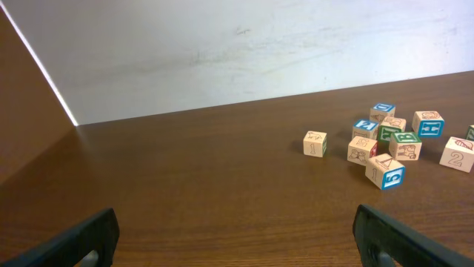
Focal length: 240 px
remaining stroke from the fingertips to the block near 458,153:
19.3 centimeters
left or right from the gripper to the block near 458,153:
right
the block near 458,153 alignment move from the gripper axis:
right by 28.3 centimeters, down by 8.4 centimeters
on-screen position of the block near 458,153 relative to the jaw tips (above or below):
above
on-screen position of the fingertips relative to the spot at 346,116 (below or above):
below
